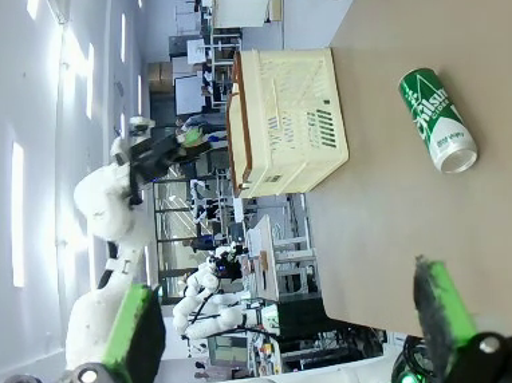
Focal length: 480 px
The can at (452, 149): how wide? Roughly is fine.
0.05 m
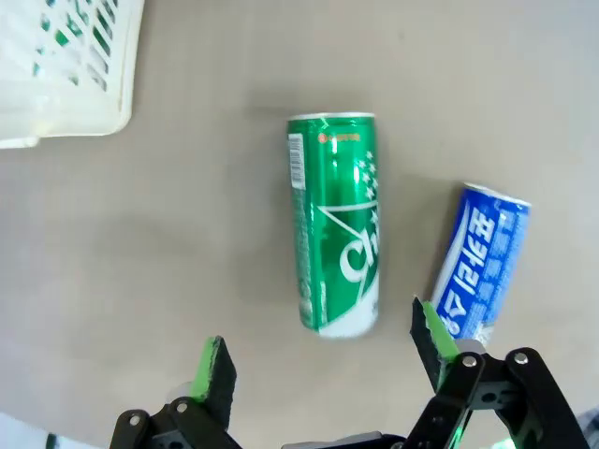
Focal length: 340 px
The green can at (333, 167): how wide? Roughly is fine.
0.05 m
